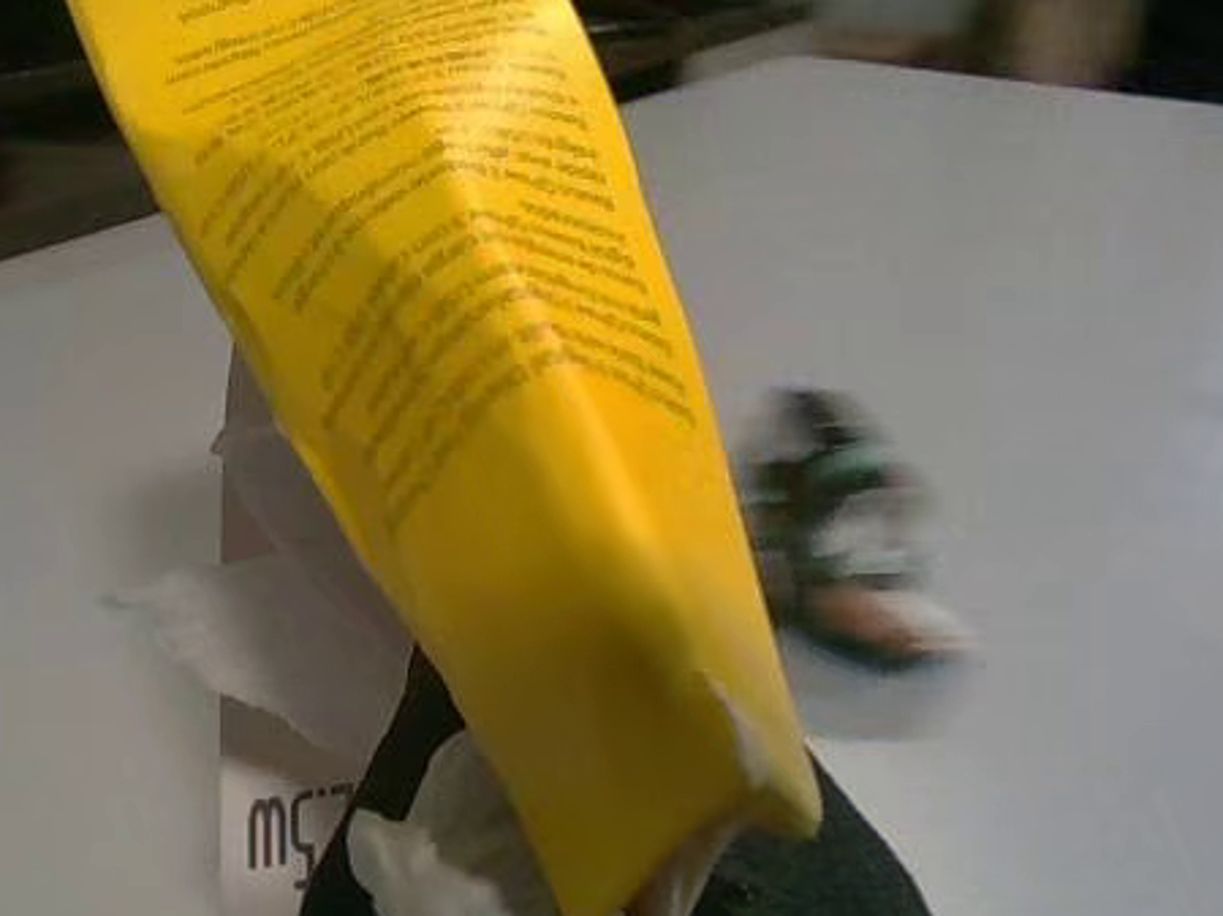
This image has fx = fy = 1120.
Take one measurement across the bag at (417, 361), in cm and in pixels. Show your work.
True size ≈ 3.1 cm
Edge pixels: (284, 428), (656, 242)
Size in pixels = √((656 − 284)² + (428 − 242)²) = 416 px
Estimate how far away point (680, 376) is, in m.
0.075
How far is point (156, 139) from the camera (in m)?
0.089
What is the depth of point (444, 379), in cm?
7.0
